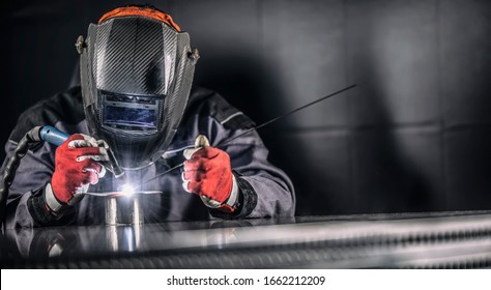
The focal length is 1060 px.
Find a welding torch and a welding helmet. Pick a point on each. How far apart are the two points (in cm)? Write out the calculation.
Welding torch: at (63, 136), depth ≈ 206.8 cm
Welding helmet: at (136, 81), depth ≈ 198.7 cm
Gap across the image ≈ 18.1 cm
Depth gap = 206.8 - 198.7 = 8.1 cm
Straight-line distance = √(gap across the image² + depth gap²) = √(18.1² + 8.1²) = 19.8 cm
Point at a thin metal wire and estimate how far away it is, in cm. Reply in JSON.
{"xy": [257, 127], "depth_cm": 203.8}
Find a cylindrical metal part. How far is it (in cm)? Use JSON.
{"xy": [123, 210], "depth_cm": 198.1}
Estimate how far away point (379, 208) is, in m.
2.374
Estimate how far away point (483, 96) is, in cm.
235.0
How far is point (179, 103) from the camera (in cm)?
209.8
